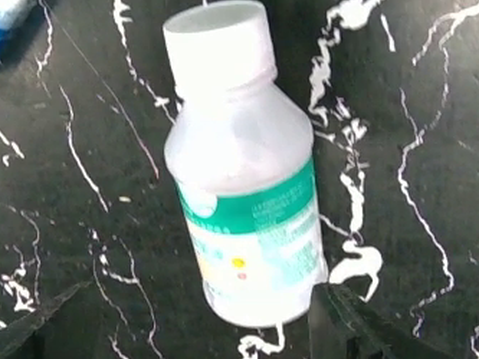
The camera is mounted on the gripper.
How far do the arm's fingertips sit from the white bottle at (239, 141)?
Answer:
4.3cm
